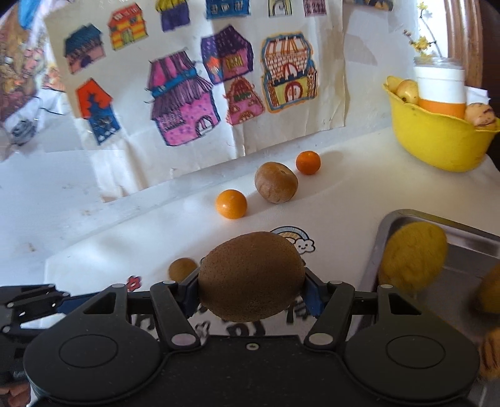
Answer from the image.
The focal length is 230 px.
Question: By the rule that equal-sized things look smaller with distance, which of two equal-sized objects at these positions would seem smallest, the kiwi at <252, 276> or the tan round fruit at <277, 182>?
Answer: the tan round fruit

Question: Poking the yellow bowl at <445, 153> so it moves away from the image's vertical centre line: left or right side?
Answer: left

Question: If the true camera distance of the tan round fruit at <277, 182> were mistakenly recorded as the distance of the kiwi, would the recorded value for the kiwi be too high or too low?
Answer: too high

